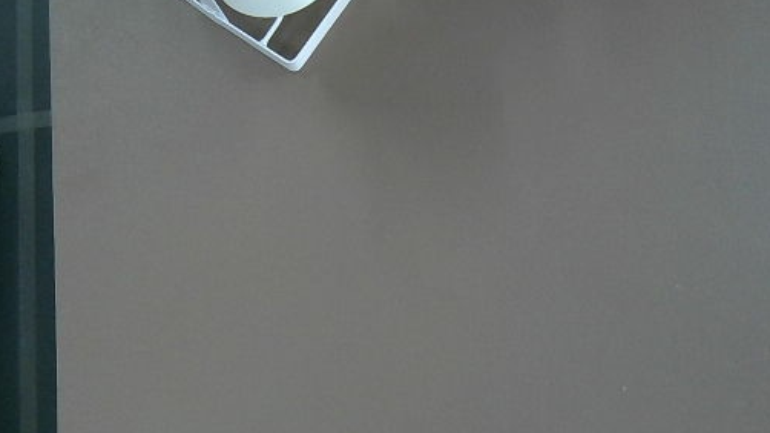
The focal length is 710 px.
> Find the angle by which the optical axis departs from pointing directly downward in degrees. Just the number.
12
